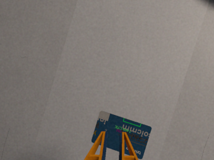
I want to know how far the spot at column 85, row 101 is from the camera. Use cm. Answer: around 30.0 centimeters
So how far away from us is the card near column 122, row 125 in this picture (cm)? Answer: around 28.8 centimeters
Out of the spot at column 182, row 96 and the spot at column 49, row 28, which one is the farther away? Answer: the spot at column 49, row 28
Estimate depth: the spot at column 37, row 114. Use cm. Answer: around 31.6 centimeters
